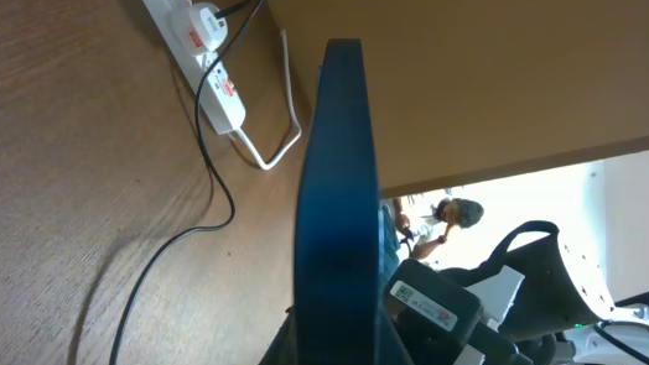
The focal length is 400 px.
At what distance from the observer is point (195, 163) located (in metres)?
0.460

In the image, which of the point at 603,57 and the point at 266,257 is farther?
the point at 603,57

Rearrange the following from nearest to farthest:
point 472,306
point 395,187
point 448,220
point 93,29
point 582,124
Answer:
point 472,306 → point 93,29 → point 582,124 → point 395,187 → point 448,220

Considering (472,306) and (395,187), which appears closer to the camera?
(472,306)

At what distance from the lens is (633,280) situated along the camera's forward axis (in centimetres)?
262.7

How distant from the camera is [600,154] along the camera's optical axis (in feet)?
2.813

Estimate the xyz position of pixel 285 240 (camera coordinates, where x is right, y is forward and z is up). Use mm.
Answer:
(-59, 632, -90)

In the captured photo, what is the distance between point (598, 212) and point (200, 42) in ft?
9.462

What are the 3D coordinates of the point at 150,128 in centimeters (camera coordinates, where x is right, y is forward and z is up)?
(-17.1, 40.6, 5.4)

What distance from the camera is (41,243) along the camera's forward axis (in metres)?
0.280

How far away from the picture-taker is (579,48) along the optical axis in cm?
75.0

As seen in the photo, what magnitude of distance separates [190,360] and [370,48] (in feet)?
2.180

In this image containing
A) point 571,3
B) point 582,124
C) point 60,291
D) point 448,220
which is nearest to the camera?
point 60,291

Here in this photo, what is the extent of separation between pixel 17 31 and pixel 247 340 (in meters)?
0.365

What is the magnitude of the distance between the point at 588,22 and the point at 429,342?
31.31 inches

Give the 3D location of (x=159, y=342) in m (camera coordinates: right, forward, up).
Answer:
(-0.140, 0.353, -0.136)

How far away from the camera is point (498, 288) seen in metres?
0.194

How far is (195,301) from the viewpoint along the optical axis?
40.8 cm

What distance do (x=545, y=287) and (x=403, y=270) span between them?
10.5cm

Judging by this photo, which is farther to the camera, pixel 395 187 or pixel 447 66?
pixel 395 187

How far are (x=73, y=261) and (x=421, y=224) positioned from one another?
8.235 feet

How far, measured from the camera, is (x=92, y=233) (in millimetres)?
317

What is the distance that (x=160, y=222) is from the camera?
38.9 cm
